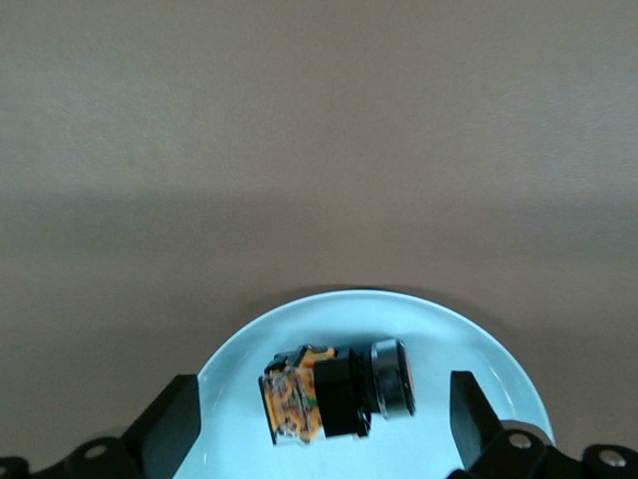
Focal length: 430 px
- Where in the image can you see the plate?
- [481, 353]
